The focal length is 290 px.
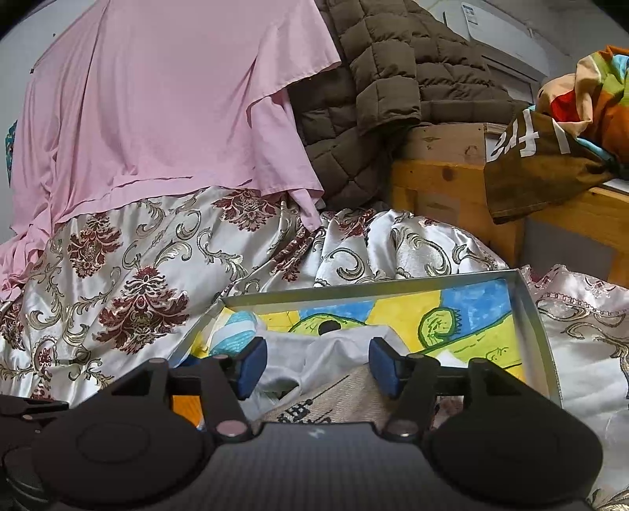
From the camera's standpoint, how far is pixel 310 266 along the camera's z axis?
0.54 m

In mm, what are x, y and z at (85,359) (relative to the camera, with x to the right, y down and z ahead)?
(-364, 134, 335)

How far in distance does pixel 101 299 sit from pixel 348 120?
0.61 metres

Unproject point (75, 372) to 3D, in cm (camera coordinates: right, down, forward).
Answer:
(-37.4, 15.2, 31.4)

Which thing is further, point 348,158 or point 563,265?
point 348,158

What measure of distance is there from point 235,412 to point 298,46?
72.6 centimetres

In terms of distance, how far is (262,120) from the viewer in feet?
1.91

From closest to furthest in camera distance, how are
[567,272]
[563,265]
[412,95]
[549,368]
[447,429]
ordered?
1. [447,429]
2. [549,368]
3. [567,272]
4. [563,265]
5. [412,95]

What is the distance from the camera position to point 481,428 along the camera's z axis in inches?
1.95

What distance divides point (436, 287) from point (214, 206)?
42.4cm

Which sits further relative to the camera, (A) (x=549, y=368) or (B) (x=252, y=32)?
(B) (x=252, y=32)

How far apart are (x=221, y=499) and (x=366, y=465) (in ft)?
0.09

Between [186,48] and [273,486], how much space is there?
1.09 meters

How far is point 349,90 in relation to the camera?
547mm

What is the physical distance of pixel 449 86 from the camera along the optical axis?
1.665ft

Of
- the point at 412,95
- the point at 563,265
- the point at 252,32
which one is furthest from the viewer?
the point at 252,32

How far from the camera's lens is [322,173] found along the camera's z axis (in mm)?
606

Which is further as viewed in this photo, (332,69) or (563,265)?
(332,69)

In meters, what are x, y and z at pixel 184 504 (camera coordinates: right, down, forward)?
(-0.022, 0.038, 0.033)

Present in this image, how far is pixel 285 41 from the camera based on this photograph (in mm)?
536

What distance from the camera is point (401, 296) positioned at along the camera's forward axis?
0.28 m

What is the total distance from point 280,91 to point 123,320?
0.57 metres

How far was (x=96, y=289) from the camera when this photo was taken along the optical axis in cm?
42.1
